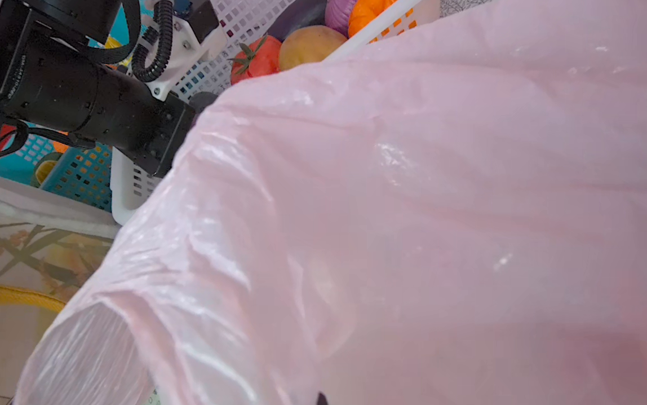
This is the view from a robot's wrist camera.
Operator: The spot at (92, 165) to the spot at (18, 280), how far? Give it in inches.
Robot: 8.5 inches.
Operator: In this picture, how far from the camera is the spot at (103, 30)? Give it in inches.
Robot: 9.1 inches.
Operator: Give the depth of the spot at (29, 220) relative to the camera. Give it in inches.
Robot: 13.0 inches.
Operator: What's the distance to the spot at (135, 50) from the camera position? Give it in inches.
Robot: 10.3 inches.
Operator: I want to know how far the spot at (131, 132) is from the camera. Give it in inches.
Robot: 11.2 inches.
